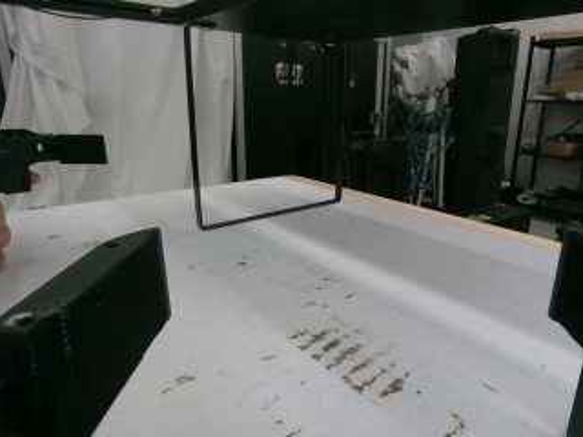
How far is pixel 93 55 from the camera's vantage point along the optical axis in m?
1.646

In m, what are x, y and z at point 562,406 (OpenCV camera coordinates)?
(0.124, 0.087, 0.172)

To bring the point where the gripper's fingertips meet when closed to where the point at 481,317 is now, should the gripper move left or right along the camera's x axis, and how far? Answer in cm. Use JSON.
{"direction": "right", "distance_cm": 10.5}

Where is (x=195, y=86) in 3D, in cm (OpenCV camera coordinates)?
(-43.4, -60.7, 185.1)

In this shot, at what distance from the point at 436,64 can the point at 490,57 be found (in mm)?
454

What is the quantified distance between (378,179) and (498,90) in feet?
3.076

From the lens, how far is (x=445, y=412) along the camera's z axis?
0.172 metres

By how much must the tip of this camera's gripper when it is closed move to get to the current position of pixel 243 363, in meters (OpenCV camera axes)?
(-0.043, 0.070, 0.100)

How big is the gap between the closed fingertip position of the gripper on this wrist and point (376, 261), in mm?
235

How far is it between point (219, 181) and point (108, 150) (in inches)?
19.44

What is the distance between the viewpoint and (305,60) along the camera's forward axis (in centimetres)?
214.2

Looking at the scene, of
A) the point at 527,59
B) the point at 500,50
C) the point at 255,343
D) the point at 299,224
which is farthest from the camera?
the point at 527,59

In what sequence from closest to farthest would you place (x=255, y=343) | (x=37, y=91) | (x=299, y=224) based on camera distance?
1. (x=255, y=343)
2. (x=299, y=224)
3. (x=37, y=91)

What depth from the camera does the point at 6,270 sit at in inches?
13.31

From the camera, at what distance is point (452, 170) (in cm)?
240.3

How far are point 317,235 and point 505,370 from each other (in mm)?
234

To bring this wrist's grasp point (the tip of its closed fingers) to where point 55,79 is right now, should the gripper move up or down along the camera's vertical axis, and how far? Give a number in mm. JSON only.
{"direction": "up", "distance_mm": 525}

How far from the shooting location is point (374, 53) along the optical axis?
2464 millimetres

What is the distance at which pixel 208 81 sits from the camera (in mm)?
1842

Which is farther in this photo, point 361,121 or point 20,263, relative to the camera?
point 361,121

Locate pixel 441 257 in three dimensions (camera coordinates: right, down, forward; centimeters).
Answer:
(13.4, 3.5, 34.2)

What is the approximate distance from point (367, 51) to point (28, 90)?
1.776 m

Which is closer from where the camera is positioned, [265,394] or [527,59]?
[265,394]

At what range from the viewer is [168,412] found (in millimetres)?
181

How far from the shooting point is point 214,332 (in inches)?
9.51

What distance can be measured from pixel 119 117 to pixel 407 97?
1785 millimetres

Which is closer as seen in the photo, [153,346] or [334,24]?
[153,346]
